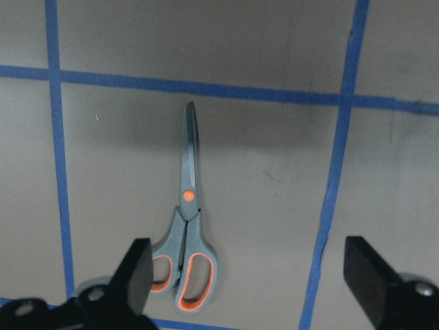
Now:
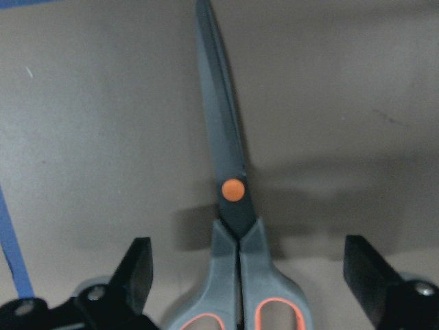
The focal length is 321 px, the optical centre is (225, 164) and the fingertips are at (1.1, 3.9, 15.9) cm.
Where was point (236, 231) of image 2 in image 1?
[187, 215]
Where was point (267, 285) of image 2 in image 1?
[197, 246]
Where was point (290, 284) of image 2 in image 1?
[209, 247]
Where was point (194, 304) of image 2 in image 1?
[158, 248]
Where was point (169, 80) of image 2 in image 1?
[166, 138]
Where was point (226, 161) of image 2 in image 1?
[188, 181]
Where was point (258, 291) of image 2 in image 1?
[192, 248]
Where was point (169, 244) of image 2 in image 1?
[151, 217]
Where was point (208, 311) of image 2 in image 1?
[165, 254]
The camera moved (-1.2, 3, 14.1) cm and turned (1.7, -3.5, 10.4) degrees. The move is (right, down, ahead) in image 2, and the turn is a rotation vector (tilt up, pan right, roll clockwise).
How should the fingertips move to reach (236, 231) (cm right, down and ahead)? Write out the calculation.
In image 1: (187, 215)
Lens distortion: small
With the camera's turn undone = (187, 215) rotated by (-1.7, 3.5, -10.4) degrees = (217, 229)
Disparity in x = 217 − 236 = -19 px
Pixels from centre = 217 − 225 = -8 px
Depth = (focal length × move right − pixels from centre × move ahead) ÷ disparity = (321 × (-1.2) − (-8) × 14.1) ÷ (-19) = (-385.2 − (-112.8)) ÷ (-19) = -272.4 ÷ (-19) = 14.3 cm
Right of the camera = (x − centre x) × depth ÷ focal length = (236 − 225) × 14.3 ÷ 321 = 0.5 cm
Down from the camera = (y − centre y) × depth ÷ focal length = (231 − 164) × 14.3 ÷ 321 = 3.0 cm
Offset = (right, down, depth) − fingertips = (0.5, 3.0, 14.3) − (1.1, 3.9, 15.9) = (-0.6, -0.9, -1.6) cm
Between the fingers? maybe
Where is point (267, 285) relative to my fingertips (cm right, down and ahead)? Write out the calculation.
In image 1: (197, 246)
Lens distortion: small
With the camera's turn undone = (197, 246) rotated by (-1.7, 3.5, -10.4) degrees = (233, 258)
Disparity in x = 233 − 267 = -34 px
Pixels from centre = 233 − 225 = 8 px
Depth = (focal length × move right − pixels from centre × move ahead) ÷ disparity = (321 × (-1.2) − 8 × 14.1) ÷ (-34) = (-385.2 − 112.8) ÷ (-34) = -498 ÷ (-34) = 14.6 cm
Right of the camera = (x − centre x) × depth ÷ focal length = (267 − 225) × 14.6 ÷ 321 = 1.9 cm
Down from the camera = (y − centre y) × depth ÷ focal length = (285 − 164) × 14.6 ÷ 321 = 5.5 cm
Offset = (right, down, depth) − fingertips = (1.9, 5.5, 14.6) − (1.1, 3.9, 15.9) = (0.8, 1.6, -1.3) cm
Between the fingers? maybe
